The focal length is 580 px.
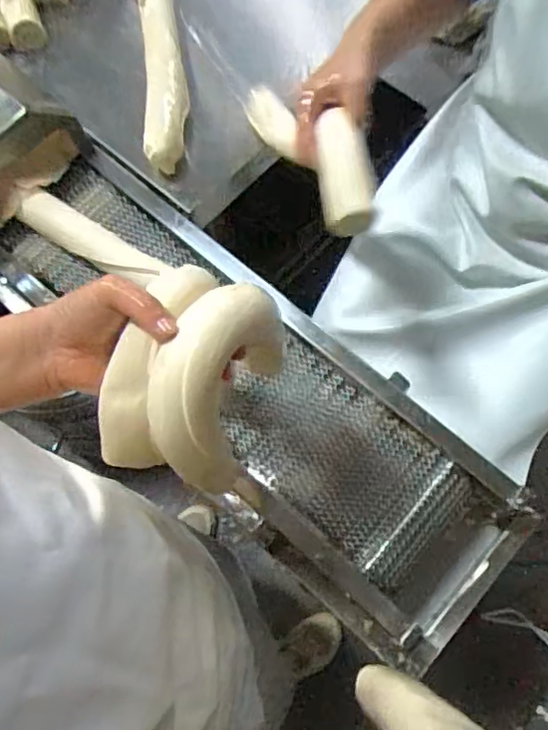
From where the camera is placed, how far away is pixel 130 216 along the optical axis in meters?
0.783

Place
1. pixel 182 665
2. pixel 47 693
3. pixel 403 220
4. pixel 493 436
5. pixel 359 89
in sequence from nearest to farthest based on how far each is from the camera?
pixel 47 693, pixel 182 665, pixel 359 89, pixel 493 436, pixel 403 220

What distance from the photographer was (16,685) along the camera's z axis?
0.763 ft

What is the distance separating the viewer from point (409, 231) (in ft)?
2.802

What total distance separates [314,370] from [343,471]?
122 millimetres

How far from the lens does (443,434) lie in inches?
25.51

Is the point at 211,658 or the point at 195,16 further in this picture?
the point at 195,16

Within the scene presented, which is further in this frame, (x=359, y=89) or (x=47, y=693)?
(x=359, y=89)

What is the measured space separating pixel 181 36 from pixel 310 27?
11.54 inches

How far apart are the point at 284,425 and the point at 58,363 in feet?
1.000

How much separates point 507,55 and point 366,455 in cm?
47.9

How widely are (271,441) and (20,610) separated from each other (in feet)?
1.434

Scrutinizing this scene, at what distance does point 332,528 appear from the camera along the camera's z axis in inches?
24.74

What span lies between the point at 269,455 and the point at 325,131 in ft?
1.154

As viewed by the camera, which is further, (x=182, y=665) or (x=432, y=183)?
(x=432, y=183)

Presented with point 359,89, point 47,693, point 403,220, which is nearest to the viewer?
point 47,693

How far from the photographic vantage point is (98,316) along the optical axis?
0.415m

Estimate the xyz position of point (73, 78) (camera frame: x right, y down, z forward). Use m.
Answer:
(-0.290, -0.418, 0.900)

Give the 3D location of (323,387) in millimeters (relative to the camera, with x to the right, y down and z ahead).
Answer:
(60, 28, 681)

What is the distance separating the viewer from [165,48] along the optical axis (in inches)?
32.68

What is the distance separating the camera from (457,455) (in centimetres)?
63.6

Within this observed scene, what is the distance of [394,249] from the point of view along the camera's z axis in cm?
84.7

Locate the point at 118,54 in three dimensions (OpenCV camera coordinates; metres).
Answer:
(-0.227, -0.458, 0.905)
